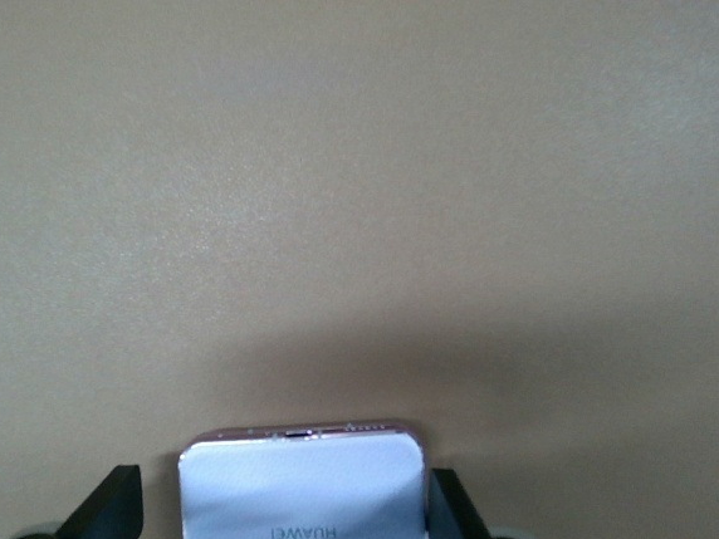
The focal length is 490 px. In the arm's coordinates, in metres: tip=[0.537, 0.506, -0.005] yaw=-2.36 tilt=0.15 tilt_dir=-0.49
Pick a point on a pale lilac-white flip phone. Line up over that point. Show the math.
Pale lilac-white flip phone: at (307, 503)
Spot straight below the gripper: (289, 480)
Error right in the image ≈ 0.007 m
Error up in the image ≈ 0.000 m
Image right, in the arm's axes = (cos(yaw), sin(yaw)) = (cos(-2.36), sin(-2.36)) = (-0.710, -0.704)
Image up, in the arm's axes = (-sin(yaw), cos(yaw)) = (0.704, -0.710)
Move = error right * image right + error up * image up = 0.007 * (-0.710, -0.704) + 0.000 * (0.704, -0.710) = (-0.005, -0.005) m
Goal = tip + move = (0.537, 0.506) + (-0.005, -0.005) = (0.532, 0.501) m
Distance to move = sqrt((-0.005)^2 + (-0.005)^2) = 0.007 m
Lined up already (within 0.02 m)? 0.007 < 0.02, so yes
